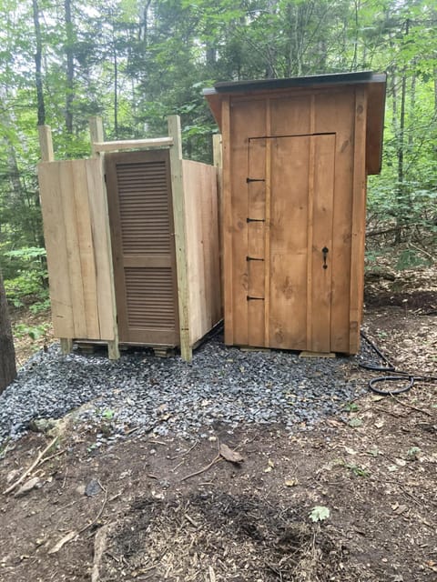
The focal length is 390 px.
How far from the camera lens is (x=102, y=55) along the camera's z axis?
30.8 ft

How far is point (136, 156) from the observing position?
3.92 meters

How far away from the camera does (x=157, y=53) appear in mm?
8734

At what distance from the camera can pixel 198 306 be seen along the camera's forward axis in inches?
173

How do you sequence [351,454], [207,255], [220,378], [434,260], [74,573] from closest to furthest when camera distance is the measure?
[74,573], [351,454], [220,378], [207,255], [434,260]

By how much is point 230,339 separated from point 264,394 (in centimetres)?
117

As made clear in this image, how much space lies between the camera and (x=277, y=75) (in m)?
6.94

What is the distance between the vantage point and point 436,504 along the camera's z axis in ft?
6.96

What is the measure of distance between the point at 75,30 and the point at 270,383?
954 cm

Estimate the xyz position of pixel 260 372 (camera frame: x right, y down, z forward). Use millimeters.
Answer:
(426, 820, 3924)

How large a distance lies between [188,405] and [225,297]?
4.89 ft

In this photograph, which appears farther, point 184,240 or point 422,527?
point 184,240

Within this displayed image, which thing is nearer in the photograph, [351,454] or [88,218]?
[351,454]

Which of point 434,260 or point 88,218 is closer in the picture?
point 88,218

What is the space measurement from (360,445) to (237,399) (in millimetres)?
1072

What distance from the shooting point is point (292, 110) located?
3951 millimetres

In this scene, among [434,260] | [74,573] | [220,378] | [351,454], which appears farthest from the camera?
[434,260]

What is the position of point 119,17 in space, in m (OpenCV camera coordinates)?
(-2.46, -6.81, 9.71)

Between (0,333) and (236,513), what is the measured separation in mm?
3000

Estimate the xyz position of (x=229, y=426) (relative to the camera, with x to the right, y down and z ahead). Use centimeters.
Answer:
(9, 104, 297)

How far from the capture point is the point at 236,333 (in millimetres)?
4516

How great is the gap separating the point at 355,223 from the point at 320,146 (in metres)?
0.85

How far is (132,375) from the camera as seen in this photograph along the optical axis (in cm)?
393
